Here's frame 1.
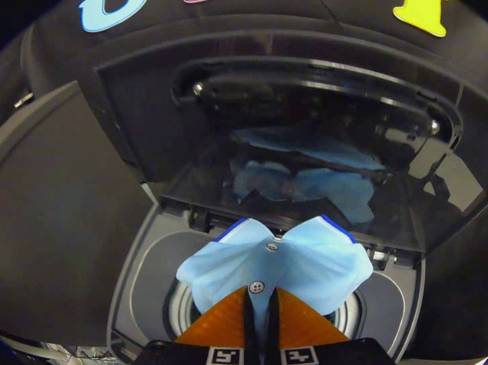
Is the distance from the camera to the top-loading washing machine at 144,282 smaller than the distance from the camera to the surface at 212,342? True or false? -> False
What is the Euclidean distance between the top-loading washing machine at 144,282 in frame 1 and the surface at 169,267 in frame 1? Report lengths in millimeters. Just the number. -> 47
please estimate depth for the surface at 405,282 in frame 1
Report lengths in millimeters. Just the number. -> 214
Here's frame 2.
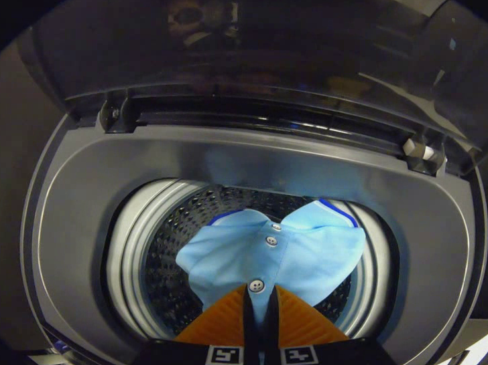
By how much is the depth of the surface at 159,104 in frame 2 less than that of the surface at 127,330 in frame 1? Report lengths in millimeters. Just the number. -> 48
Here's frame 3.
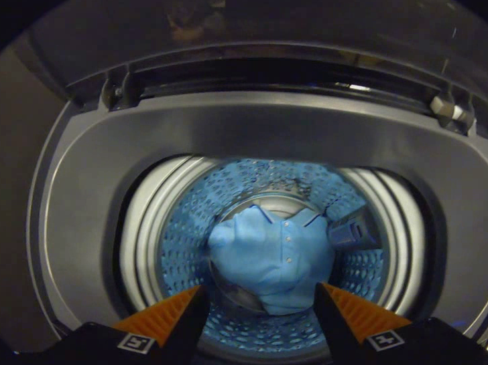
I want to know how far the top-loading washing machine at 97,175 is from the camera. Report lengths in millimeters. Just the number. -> 156
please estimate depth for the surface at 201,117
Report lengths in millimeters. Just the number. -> 131
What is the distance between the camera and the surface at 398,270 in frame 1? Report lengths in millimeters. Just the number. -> 224
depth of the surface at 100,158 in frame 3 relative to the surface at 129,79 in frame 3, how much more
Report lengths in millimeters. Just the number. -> 22
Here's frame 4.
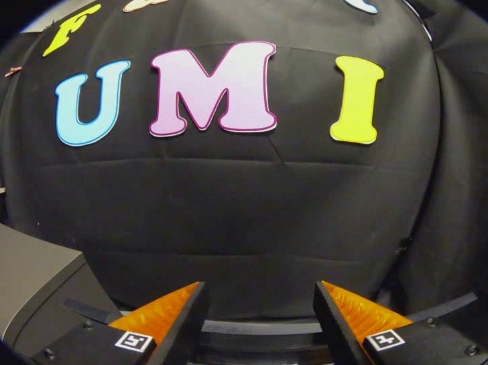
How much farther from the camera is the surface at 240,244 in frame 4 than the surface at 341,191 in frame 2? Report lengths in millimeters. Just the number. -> 511
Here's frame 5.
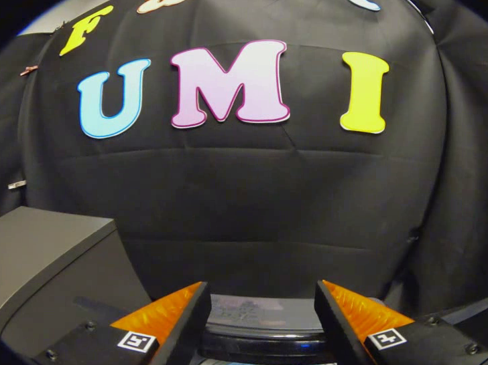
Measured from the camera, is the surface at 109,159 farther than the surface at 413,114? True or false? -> True
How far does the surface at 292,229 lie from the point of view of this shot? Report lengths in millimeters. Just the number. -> 696
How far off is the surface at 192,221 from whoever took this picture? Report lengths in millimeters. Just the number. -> 731
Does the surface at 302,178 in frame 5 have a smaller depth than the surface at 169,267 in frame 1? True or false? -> False
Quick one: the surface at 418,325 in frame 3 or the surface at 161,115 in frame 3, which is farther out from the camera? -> surface at 161,115 in frame 3
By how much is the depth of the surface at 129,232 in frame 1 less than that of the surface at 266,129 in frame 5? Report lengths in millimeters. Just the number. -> 304
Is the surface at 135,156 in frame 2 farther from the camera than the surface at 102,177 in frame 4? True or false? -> False
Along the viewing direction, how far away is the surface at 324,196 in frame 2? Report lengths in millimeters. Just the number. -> 166
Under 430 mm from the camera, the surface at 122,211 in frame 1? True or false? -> True
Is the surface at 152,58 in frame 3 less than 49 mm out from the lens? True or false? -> False
